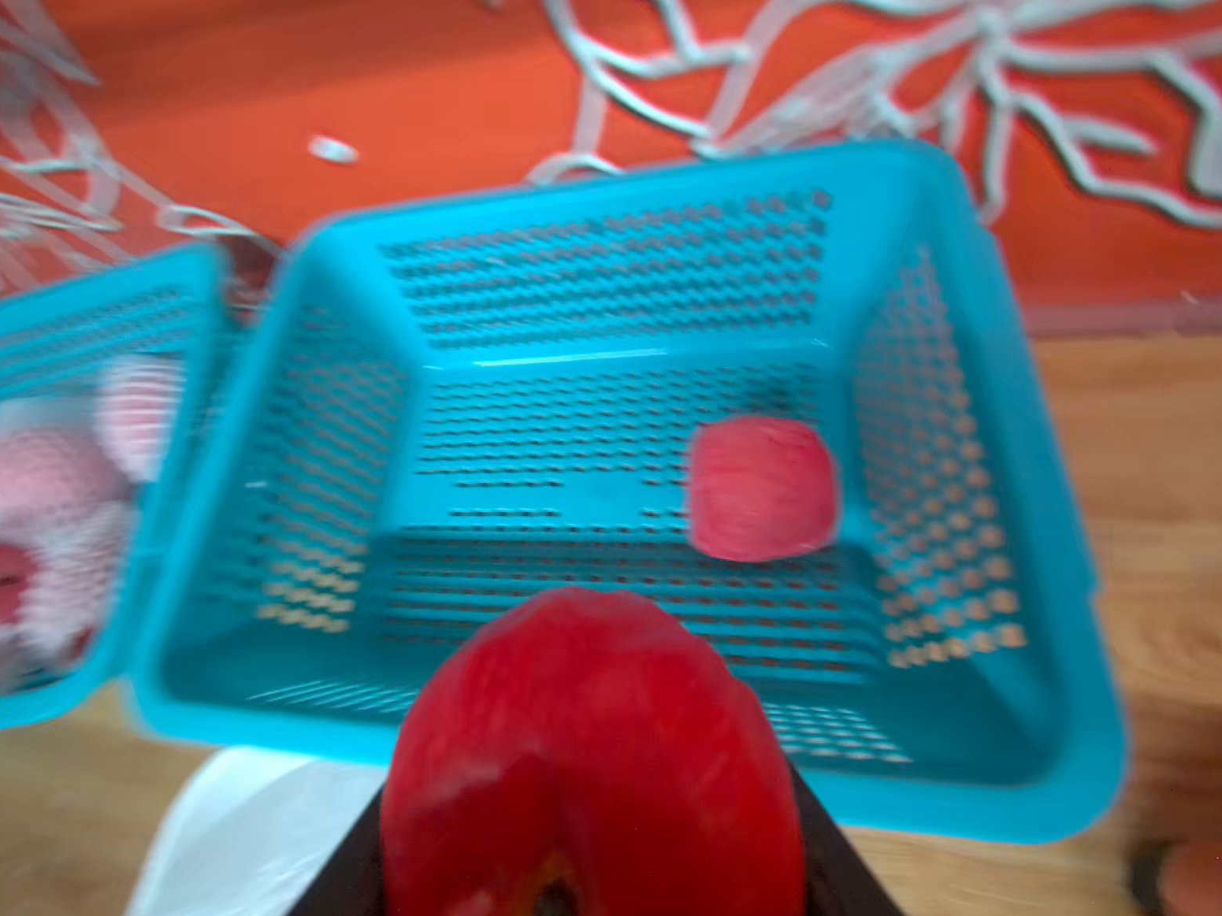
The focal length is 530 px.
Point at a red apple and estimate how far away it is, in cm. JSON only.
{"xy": [591, 789], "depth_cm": 6.1}
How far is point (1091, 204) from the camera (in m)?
0.27
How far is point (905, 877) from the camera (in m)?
0.22
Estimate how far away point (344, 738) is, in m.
0.19
